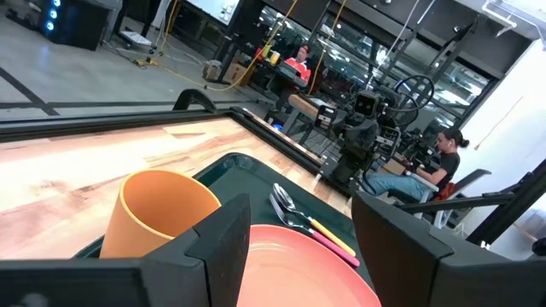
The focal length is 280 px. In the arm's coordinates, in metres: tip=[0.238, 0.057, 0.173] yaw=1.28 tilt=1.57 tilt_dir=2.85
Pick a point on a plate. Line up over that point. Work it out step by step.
Plate: pixel (296, 275)
Where the gripper would land: below the image
Gap right in the image ≈ 0.122 m
Gap up in the image ≈ 0.186 m
Image right, in the arm's axes = (cos(yaw), sin(yaw)) = (cos(1.28), sin(1.28)) = (0.287, 0.958)
Image up, in the arm's axes = (-sin(yaw), cos(yaw)) = (-0.958, 0.287)
Move = gap right · image right + gap up · image up = 0.122 · (0.287, 0.958) + 0.186 · (-0.958, 0.287) = (-0.143, 0.170) m
Target = tip + move = (0.238, 0.057) + (-0.143, 0.170) = (0.095, 0.227) m
Distance to move = √((-0.143)² + 0.170²) = 0.222 m
Lined up to begin with (within 0.02 m)? 0.222 ≥ 0.02, so no
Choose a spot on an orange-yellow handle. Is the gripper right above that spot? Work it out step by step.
Orange-yellow handle: pixel (316, 224)
Where the gripper would land: below the image
Gap right in the image ≈ 0.178 m
Gap up in the image ≈ 0.347 m
Image right, in the arm's axes = (cos(yaw), sin(yaw)) = (cos(1.28), sin(1.28)) = (0.287, 0.958)
Image up, in the arm's axes = (-sin(yaw), cos(yaw)) = (-0.958, 0.287)
Move = gap right · image right + gap up · image up = 0.178 · (0.287, 0.958) + 0.347 · (-0.958, 0.287) = (-0.281, 0.270) m
Target = tip + move = (0.238, 0.057) + (-0.281, 0.270) = (-0.043, 0.327) m
Distance to move = √((-0.281)² + 0.270²) = 0.390 m
Lined up (within 0.02 m)? 0.390 ≥ 0.02, so no
